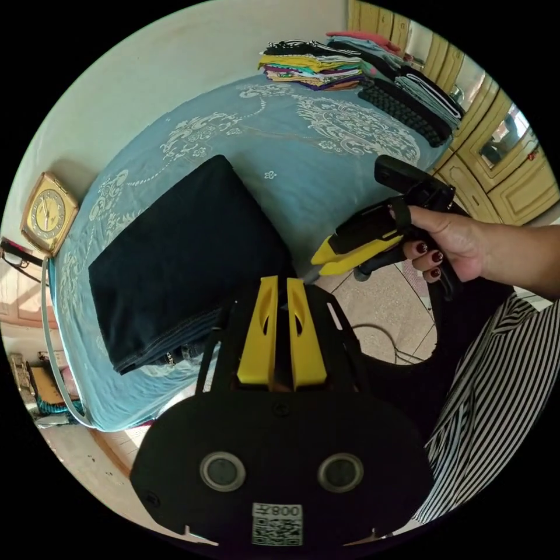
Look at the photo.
Prompt: I'd like the distance from the camera to the spot at pixel [341, 175]. Measure in cm. Roughly is fine.
Response: 42 centimetres.

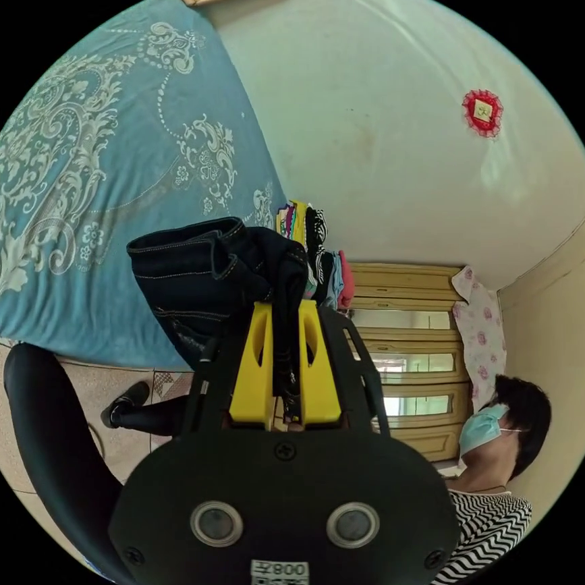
Prompt: I'd like the distance from the camera to the spot at pixel [301, 150]. Measure in cm. Roughly is fine.
Response: 111 centimetres.

